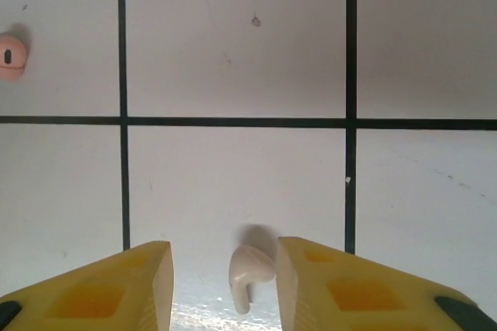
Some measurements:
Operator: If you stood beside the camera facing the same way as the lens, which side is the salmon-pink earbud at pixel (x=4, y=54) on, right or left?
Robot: left
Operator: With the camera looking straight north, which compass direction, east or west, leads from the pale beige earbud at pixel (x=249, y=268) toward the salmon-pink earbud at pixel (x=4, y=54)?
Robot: west
